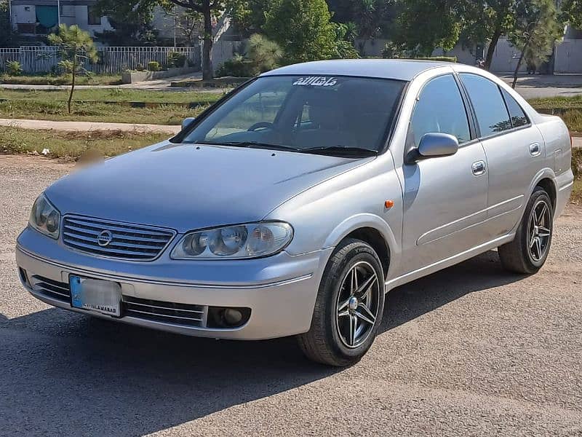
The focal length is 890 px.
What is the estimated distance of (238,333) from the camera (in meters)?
4.31

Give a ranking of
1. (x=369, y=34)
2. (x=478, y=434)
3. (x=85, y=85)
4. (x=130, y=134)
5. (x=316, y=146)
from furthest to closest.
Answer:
(x=369, y=34), (x=85, y=85), (x=130, y=134), (x=316, y=146), (x=478, y=434)

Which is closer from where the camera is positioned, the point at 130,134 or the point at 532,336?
the point at 532,336

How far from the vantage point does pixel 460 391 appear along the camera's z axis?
449cm

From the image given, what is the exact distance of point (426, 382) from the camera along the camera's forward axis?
4.60 meters

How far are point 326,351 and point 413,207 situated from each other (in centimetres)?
110

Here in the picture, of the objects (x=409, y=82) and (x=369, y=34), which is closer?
(x=409, y=82)

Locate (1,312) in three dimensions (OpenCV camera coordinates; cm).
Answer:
(-184, 60, 565)

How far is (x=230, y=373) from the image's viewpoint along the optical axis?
15.5ft

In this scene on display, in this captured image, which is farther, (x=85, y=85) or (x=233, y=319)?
(x=85, y=85)

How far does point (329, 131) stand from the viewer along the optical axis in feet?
17.8

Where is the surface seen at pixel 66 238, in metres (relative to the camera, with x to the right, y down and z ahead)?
(-1.16, 0.10, 4.59)

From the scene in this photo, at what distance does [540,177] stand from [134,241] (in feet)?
11.6

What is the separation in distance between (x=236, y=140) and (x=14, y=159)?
843 centimetres

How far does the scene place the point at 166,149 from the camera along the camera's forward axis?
550cm

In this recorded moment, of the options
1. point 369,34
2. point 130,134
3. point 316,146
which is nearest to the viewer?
point 316,146

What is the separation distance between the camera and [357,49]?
6762 centimetres

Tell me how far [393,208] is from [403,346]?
2.67 ft

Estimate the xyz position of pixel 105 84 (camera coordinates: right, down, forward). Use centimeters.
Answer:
(-1016, -734, 4859)

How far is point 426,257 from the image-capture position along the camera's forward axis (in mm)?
5445

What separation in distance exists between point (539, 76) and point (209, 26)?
2095 centimetres

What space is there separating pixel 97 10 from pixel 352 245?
52552 mm

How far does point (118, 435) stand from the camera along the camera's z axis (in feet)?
12.8
